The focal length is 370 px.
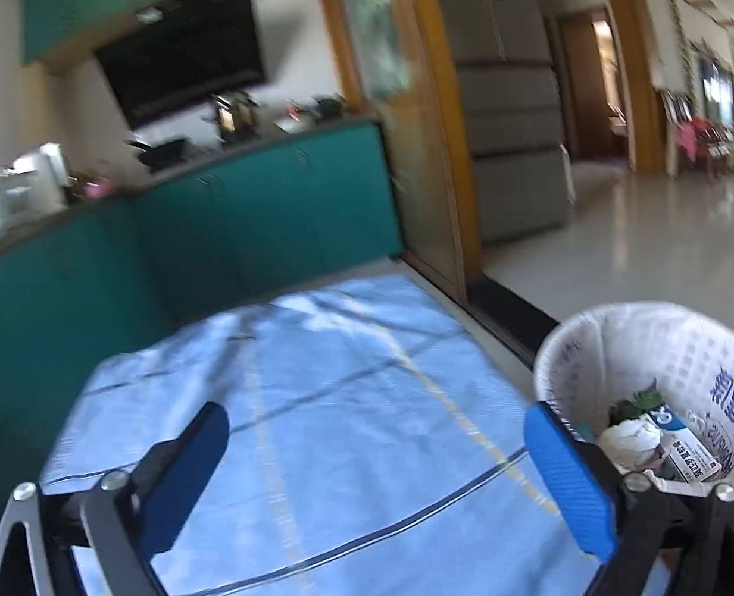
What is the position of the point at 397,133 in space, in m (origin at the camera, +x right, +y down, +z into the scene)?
(0.137, -0.746, 1.538)

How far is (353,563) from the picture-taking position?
7.07 inches

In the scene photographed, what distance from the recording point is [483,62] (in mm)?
1489

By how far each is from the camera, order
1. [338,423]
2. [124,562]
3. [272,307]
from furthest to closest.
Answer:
[272,307] → [338,423] → [124,562]

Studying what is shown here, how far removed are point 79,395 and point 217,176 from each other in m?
1.161

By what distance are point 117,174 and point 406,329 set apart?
2.250 metres

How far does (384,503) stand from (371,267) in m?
1.739

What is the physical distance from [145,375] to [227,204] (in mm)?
1364

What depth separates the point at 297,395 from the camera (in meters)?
0.344

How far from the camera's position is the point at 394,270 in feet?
6.140

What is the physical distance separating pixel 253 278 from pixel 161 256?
1.625 feet

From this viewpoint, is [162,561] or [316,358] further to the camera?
[316,358]

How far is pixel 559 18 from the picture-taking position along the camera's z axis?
315.9 cm

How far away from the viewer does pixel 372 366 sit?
0.363 m

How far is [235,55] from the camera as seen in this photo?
1.617 metres

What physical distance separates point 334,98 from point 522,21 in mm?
1139

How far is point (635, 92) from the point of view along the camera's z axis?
2.727 meters

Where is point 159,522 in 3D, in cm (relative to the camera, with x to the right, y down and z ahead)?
(-5.0, 5.3, 6.5)

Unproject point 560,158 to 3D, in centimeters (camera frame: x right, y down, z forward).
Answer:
(110.7, -80.9, 178.5)

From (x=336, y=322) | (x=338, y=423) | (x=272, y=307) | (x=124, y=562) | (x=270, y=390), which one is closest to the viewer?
(x=124, y=562)

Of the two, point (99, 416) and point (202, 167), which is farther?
point (202, 167)

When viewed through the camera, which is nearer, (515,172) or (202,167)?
(202,167)

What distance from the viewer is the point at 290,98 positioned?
6.388 ft
